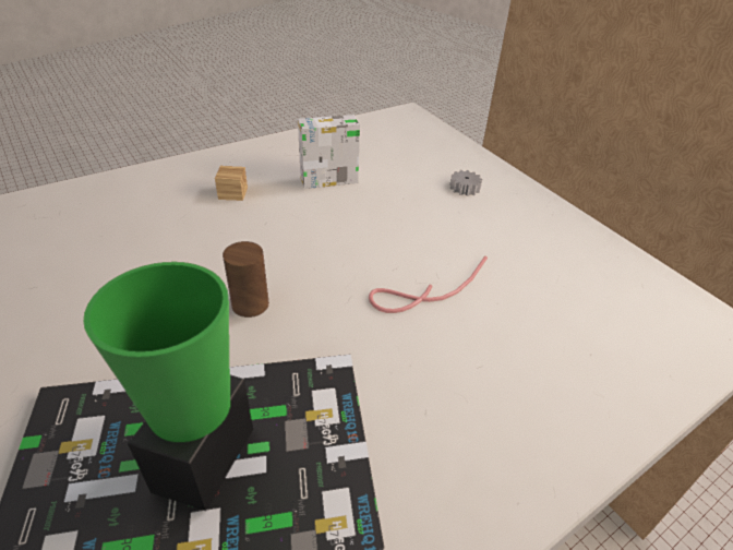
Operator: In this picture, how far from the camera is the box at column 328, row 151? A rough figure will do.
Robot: 667 mm
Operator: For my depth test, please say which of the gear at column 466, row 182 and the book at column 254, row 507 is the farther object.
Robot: the gear
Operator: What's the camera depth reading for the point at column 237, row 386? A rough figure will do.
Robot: 371 mm
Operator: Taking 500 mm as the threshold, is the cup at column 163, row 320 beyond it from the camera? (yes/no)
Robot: no
